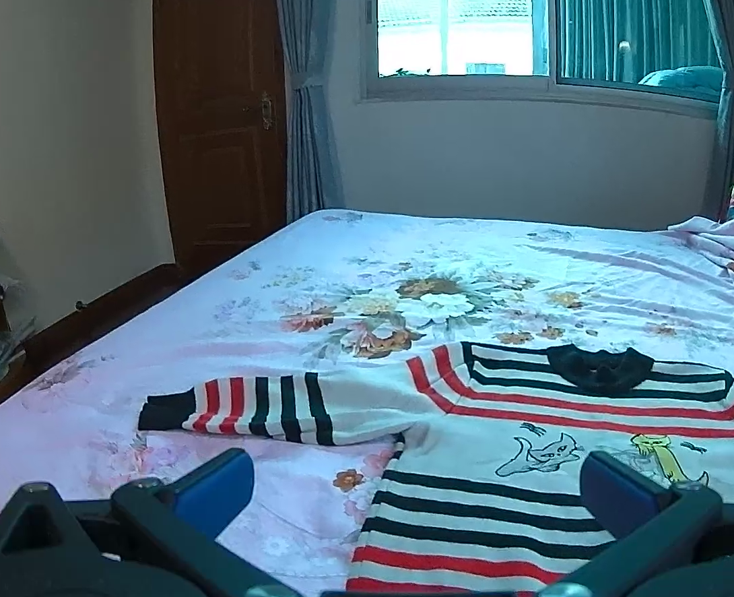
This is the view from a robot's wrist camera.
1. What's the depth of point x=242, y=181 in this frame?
about 2.497m
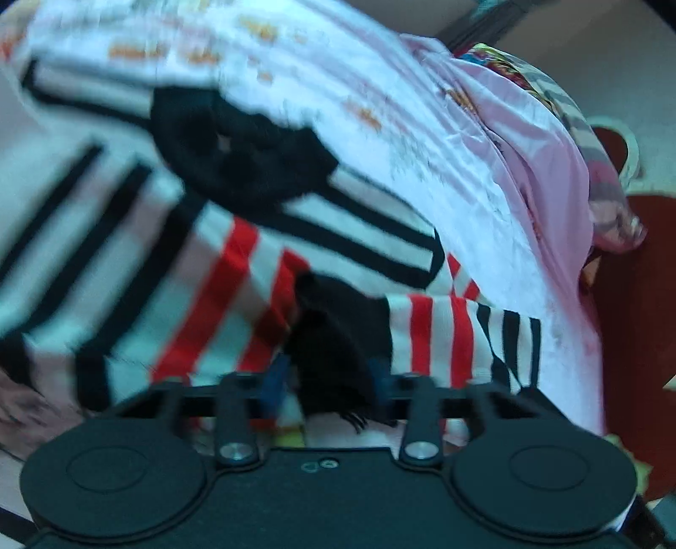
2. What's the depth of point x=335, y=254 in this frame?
about 0.216m
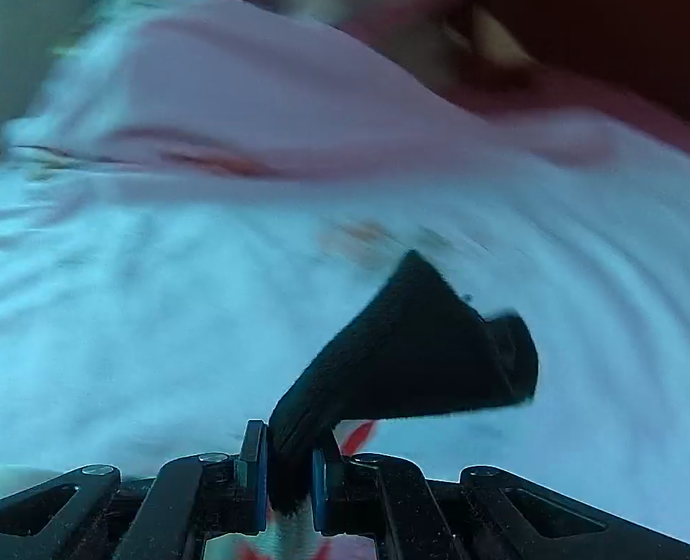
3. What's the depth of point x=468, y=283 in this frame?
about 0.367m
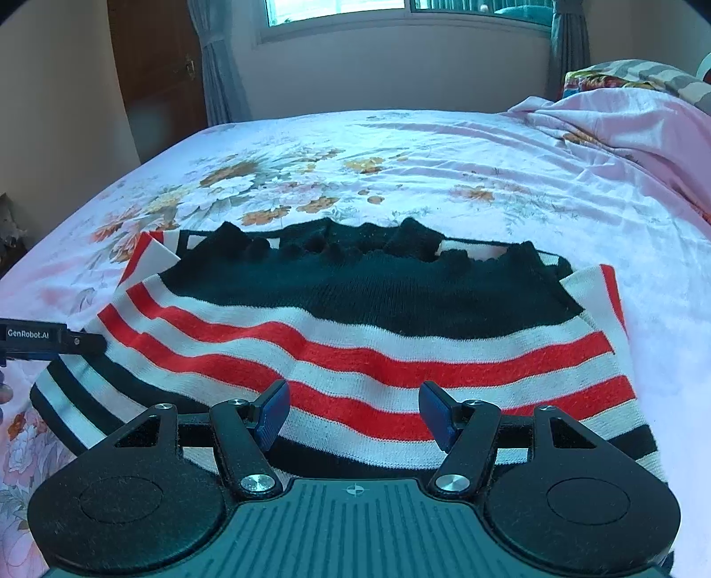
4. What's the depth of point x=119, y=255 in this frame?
about 0.388m
